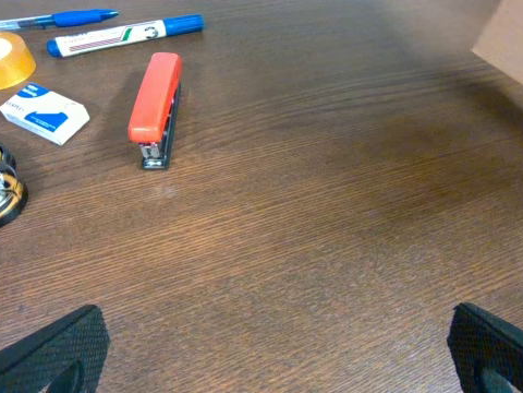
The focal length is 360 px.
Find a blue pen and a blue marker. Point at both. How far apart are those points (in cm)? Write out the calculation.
Blue pen: pixel (72, 18), depth ≈ 32.9 cm
Blue marker: pixel (70, 45), depth ≈ 30.1 cm
Gap in the image plane ≈ 4.1 cm
Depth gap = 32.9 − 30.1 = 2.8 cm
Distance = √(gap in the image plane² + depth gap²) = √(4.1² + 2.8²) = 5.0 cm
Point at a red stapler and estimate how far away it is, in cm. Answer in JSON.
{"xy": [153, 120], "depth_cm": 22.1}
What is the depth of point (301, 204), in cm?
24.5
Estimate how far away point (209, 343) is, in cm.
18.8
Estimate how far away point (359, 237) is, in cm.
23.4
